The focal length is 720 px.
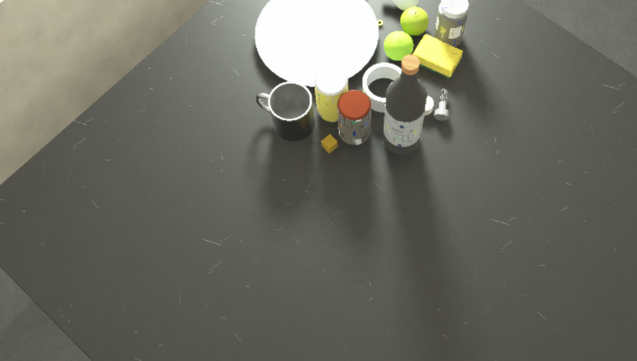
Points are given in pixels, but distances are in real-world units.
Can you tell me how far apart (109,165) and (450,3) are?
0.772 meters

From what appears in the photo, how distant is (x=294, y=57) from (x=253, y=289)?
1.679 feet

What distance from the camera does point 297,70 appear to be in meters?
1.543

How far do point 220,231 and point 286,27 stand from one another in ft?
1.586

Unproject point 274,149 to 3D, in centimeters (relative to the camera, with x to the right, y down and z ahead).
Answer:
(-9.0, -6.4, 148.7)

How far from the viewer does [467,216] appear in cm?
141.1

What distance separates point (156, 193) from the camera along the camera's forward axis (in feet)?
4.806

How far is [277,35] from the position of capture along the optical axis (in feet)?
5.190

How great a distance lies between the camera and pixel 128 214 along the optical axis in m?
1.451

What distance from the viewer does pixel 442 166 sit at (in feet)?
4.768

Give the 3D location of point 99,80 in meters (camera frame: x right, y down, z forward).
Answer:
(-0.532, -0.243, 1.772)

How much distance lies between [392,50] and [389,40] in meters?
0.024

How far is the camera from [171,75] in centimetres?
156.6

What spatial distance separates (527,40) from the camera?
1.554 m

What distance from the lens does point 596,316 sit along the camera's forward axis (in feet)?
4.346

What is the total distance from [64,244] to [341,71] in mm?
638

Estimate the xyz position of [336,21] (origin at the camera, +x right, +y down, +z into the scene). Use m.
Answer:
(0.039, -0.355, 1.592)
